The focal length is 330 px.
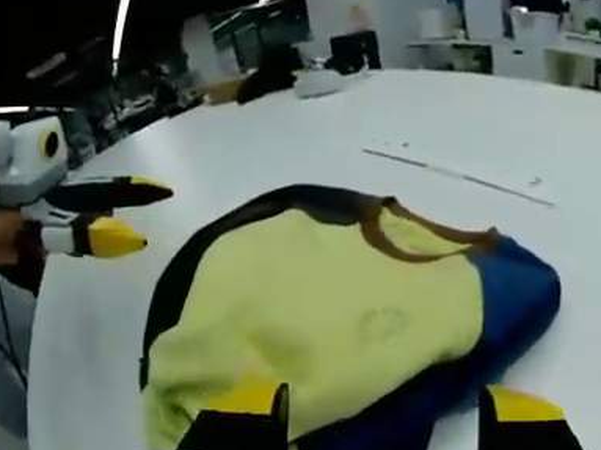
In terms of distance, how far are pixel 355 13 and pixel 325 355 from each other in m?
3.372

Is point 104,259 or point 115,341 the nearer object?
point 115,341

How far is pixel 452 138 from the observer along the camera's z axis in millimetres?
455

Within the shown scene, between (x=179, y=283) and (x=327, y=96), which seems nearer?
(x=179, y=283)

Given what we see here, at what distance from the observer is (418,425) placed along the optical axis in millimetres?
139

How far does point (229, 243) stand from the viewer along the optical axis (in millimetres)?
308

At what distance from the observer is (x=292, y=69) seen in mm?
1222

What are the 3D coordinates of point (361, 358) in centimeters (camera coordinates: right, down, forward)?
(2.8, 6.6, 15.4)

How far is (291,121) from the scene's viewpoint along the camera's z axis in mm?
756

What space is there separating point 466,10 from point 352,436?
2.654 metres

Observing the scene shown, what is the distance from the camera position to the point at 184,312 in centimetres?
22.2

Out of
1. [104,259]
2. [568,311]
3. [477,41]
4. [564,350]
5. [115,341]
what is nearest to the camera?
[564,350]

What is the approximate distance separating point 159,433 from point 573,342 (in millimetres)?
272

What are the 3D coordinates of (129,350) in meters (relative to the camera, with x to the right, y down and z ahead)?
(-0.166, 0.111, 0.267)

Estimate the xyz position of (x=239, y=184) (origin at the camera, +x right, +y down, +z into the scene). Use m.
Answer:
(-0.096, -0.062, 0.507)

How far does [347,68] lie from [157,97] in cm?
469.7

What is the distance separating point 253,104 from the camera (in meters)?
1.137

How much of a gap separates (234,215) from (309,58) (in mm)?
1076

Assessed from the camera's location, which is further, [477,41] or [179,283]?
[477,41]

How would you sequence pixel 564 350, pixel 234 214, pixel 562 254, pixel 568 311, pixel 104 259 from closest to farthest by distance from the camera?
pixel 564 350
pixel 568 311
pixel 562 254
pixel 234 214
pixel 104 259

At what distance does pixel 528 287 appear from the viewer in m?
0.172

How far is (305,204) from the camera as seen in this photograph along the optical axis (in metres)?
0.360

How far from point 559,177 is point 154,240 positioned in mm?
525
